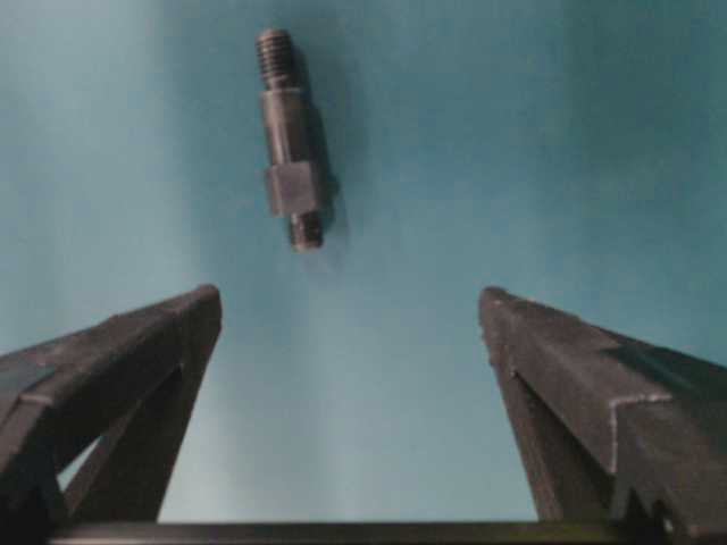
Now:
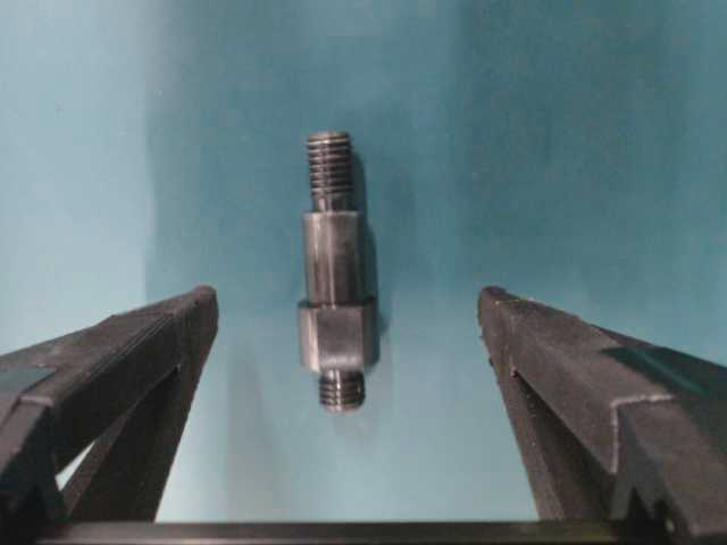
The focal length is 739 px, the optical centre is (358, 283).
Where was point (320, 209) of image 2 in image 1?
[270, 87]
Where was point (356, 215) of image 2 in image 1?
[299, 91]
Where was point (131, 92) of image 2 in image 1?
[122, 22]
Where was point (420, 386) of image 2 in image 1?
[374, 234]
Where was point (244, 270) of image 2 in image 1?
[223, 152]
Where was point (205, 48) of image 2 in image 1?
out of view
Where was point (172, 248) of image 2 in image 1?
[166, 140]
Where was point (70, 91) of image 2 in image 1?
[78, 27]
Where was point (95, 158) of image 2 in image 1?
[102, 76]
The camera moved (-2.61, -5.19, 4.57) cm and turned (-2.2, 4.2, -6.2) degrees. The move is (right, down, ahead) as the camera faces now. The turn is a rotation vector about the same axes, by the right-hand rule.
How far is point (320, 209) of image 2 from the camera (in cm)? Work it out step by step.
Same point in image 1: (270, 87)
Lens distortion: small
Corrected for the turn = (270, 87) rotated by (2.2, -4.2, 6.2) degrees = (237, 43)
Disparity in y = 43 - 209 = -166 px
Pixels from centre = 43 - 283 = -240 px
Depth = (focal length * move down - pixels from centre * move ahead) / disparity = (739 * (-5.19) - (-240) * 4.57) / (-166) = (-3835.41 - (-1096.8)) / (-166) = -2738.61 / (-166) = 16.5 cm
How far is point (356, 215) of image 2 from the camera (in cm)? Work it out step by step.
Same point in image 1: (299, 91)
Lens distortion: small
Corrected for the turn = (299, 91) rotated by (2.2, -4.2, 6.2) degrees = (266, 51)
Disparity in y = 51 - 215 = -164 px
Pixels from centre = 51 - 283 = -232 px
Depth = (focal length * move down - pixels from centre * move ahead) / disparity = (739 * (-5.19) - (-232) * 4.57) / (-164) = (-3835.41 - (-1060.24)) / (-164) = -2775.17 / (-164) = 16.9 cm
